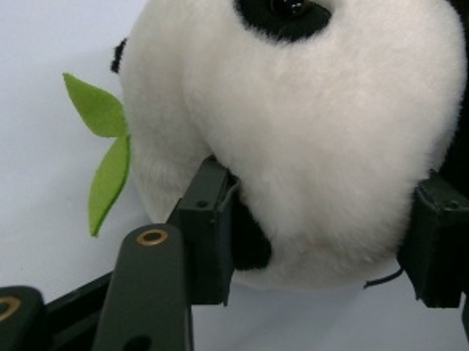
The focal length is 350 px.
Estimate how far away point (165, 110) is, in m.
0.094
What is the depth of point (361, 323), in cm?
16.3
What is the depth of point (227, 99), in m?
0.083
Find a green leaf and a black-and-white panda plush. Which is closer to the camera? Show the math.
Green leaf: pixel (98, 107), depth ≈ 16.6 cm
Black-and-white panda plush: pixel (345, 78), depth ≈ 7.9 cm
Depths: 7.9 < 16.6
Answer: black-and-white panda plush
